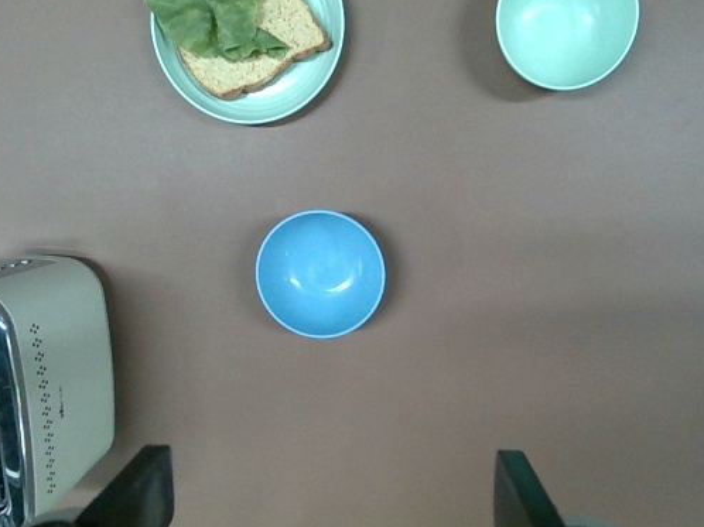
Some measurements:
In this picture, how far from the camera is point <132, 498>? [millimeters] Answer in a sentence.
From where the picture was taken, point <132, 498> is about 127 mm away.
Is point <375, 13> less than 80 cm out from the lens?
Yep
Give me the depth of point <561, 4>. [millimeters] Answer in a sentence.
Point <561, 4> is at a depth of 548 mm.
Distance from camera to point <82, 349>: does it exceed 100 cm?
Nope
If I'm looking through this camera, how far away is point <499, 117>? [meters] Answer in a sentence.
From the viewpoint of this photo, point <499, 117> is 0.582 m away.
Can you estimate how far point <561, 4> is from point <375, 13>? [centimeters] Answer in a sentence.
The direct distance between point <375, 13> and point <561, 4> works out to 18.9 cm.
